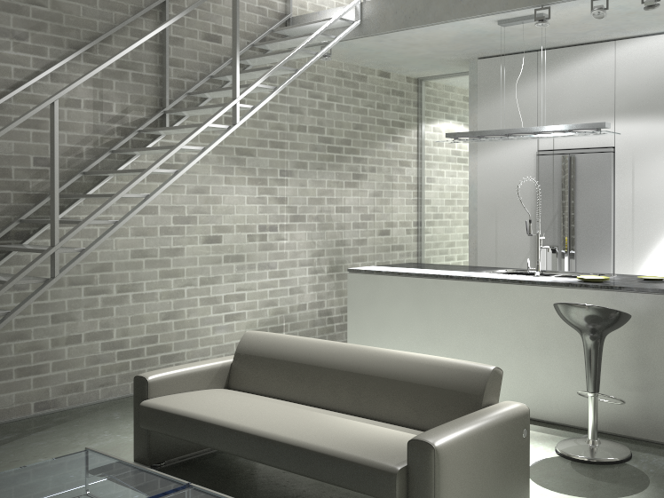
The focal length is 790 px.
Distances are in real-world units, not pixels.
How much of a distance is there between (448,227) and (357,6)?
300 centimetres

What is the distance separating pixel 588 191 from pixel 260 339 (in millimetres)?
3677

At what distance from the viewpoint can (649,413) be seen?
494 cm

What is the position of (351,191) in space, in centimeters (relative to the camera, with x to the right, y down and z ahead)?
(21, -61, 827)

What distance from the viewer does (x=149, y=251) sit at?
6.42 m

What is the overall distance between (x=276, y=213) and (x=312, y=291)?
0.93 metres

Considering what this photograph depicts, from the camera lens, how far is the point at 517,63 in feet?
24.7

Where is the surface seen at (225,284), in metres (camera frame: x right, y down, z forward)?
(-0.94, 0.31, 7.04)

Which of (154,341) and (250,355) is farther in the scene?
(154,341)

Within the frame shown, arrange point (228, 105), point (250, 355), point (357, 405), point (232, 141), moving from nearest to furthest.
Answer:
point (357, 405) → point (250, 355) → point (228, 105) → point (232, 141)

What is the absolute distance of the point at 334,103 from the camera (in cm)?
802

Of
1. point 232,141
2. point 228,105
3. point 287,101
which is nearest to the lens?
point 228,105

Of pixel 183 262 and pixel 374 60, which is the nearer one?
pixel 183 262

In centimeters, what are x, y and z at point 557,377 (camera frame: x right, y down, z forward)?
(154, 88, 534)

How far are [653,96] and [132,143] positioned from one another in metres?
4.41

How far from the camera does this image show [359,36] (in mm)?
6900

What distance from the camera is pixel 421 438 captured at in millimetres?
3281

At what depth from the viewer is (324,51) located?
6.52 m

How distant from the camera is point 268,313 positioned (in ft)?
24.4

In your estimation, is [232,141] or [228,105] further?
[232,141]

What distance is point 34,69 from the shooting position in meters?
5.63

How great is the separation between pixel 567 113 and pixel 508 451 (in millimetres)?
4394

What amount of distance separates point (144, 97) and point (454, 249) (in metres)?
4.03
